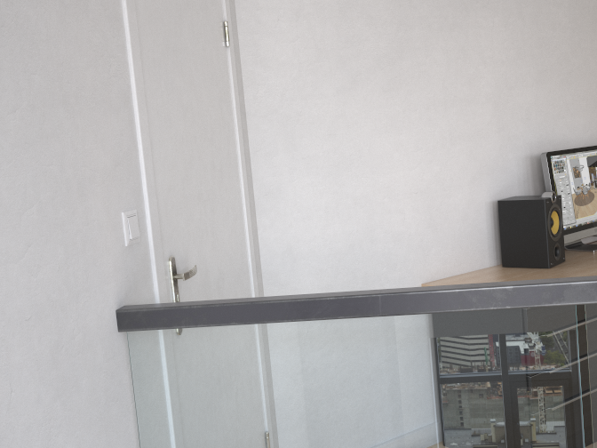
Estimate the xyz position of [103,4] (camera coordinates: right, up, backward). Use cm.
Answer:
(-45, 50, -184)

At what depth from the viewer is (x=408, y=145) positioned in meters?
3.49

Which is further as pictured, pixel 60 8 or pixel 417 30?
pixel 417 30

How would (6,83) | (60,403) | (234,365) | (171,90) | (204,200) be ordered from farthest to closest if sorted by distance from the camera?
(204,200) > (171,90) > (234,365) > (60,403) > (6,83)

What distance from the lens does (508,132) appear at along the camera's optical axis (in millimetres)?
3865

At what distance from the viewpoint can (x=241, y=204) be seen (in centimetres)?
286

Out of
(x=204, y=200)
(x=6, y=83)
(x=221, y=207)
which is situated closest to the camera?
(x=6, y=83)

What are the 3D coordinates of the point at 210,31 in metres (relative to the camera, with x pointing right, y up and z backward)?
(-0.29, 0.64, -2.64)

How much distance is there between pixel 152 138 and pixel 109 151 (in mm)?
264

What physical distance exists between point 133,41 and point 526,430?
1.30 m

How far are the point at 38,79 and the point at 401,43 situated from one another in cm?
221

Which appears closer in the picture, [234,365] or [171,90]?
[234,365]

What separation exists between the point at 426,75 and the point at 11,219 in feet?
8.15

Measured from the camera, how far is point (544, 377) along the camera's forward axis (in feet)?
5.40

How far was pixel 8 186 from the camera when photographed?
1.41 metres

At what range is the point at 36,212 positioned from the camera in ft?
4.89

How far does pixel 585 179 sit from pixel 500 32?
88 cm

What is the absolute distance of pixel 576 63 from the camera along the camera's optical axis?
4.15 m

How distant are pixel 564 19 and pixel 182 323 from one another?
3144 millimetres

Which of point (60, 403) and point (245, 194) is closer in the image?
point (60, 403)

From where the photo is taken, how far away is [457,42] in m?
3.64

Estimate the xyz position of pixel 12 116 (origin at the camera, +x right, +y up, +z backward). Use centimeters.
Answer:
(-50, 19, -143)

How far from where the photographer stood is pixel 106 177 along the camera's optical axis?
1789mm
